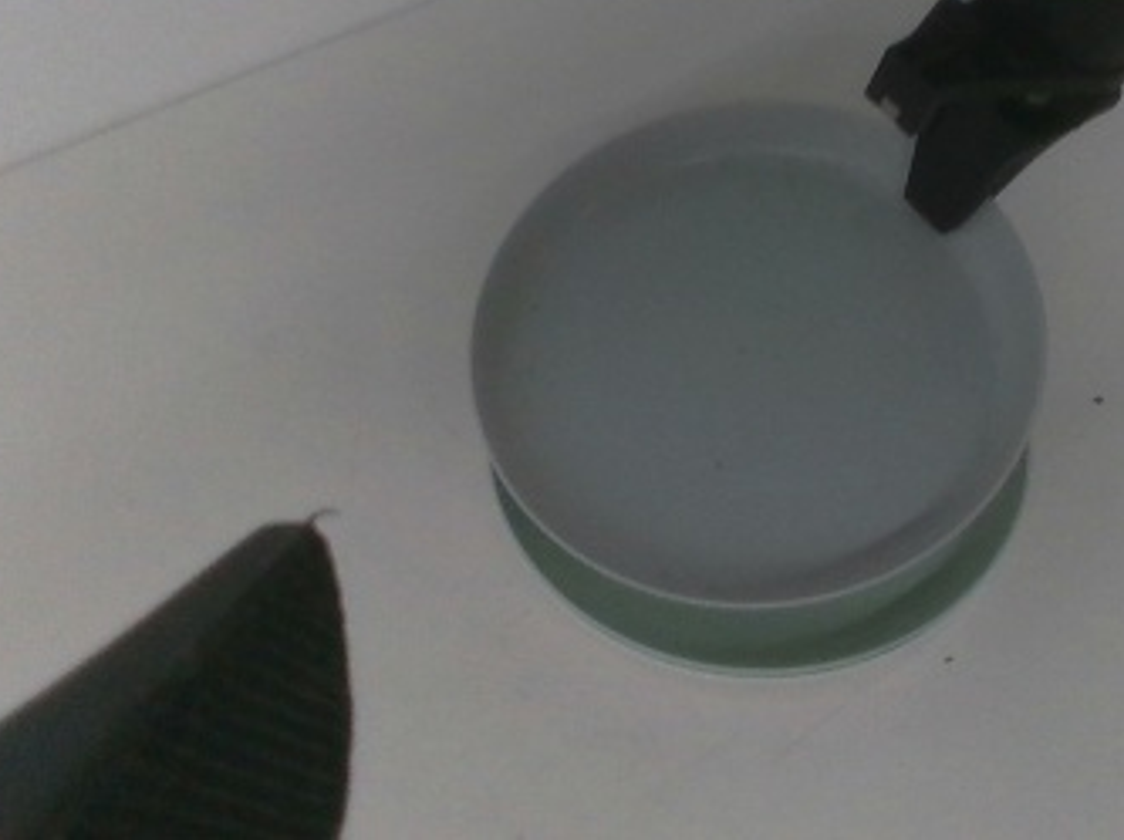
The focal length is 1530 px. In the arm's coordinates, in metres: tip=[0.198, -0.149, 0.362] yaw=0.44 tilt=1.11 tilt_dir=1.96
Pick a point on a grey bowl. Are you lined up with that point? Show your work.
Grey bowl: at (761, 332)
Spot straight below the gripper: below the image
Offset right in the image ≈ 0.022 m
Offset up in the image ≈ 0.267 m
Image right, in the arm's axes = (cos(yaw), sin(yaw)) = (cos(0.44), sin(0.44)) = (0.905, 0.426)
Image up, in the arm's axes = (-sin(yaw), cos(yaw)) = (-0.426, 0.905)
Move = offset right × image right + offset up × image up = 0.022 × (0.905, 0.426) + 0.267 × (-0.426, 0.905) = (-0.094, 0.251) m
Goal = tip + move = (0.198, -0.149) + (-0.094, 0.251) = (0.104, 0.102) m
Distance to move = √((-0.094)² + 0.251²) = 0.268 m
Lined up (within 0.02 m)? 0.268 ≥ 0.02, so no
